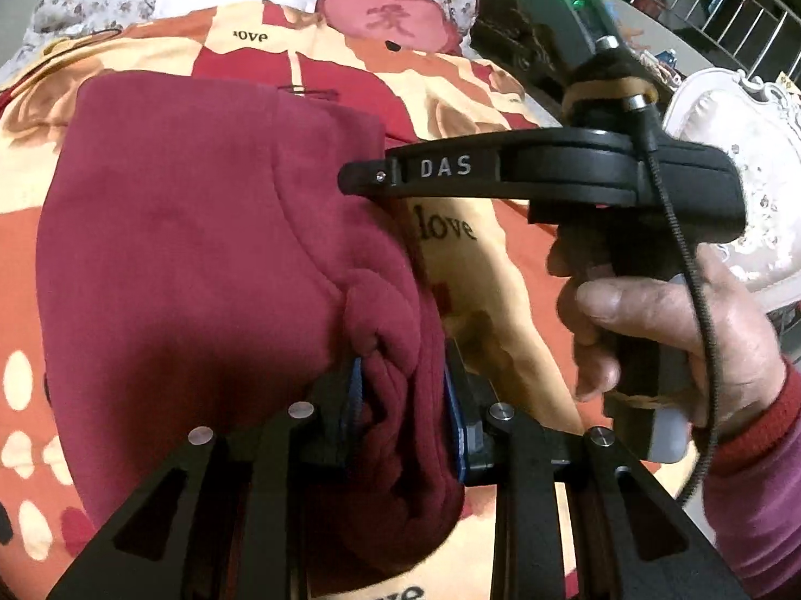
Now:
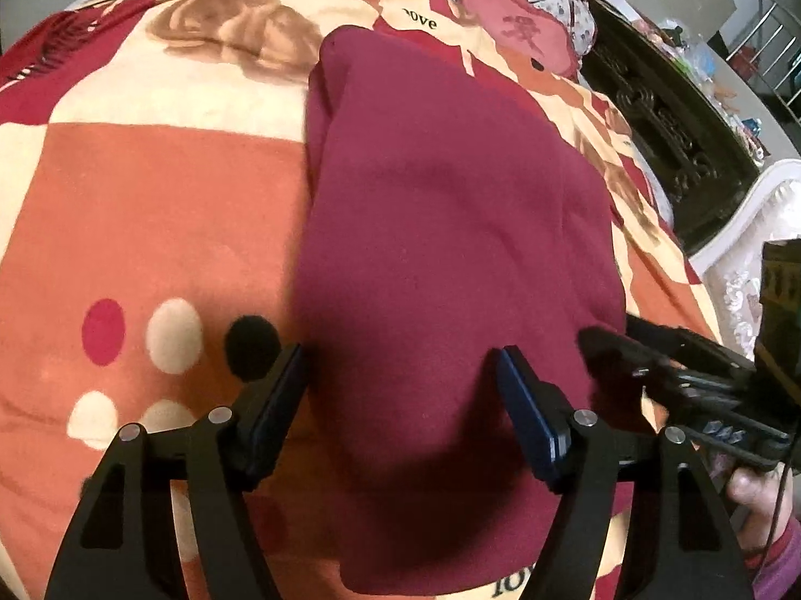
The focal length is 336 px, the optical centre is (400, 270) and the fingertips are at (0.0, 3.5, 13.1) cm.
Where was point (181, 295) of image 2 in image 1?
[20, 347]
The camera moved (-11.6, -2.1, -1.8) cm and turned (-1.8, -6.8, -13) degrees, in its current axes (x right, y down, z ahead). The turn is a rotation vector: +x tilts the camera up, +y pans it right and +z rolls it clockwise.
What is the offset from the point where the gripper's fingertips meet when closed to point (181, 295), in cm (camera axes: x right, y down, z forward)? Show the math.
Same point in image 1: (20, 347)
Lens distortion: too large to triangulate
Depth by eye ≈ 13.8 cm
Right of the camera ≈ -10.7 cm
Down from the camera ≈ 1.2 cm
From the fingertips = (right, down, depth) - fingertips = (-10.7, 1.2, 13.8) - (0.0, 3.5, 13.1) = (-10.7, -2.3, 0.7) cm
If I closed now, would that point be between the fingertips? no
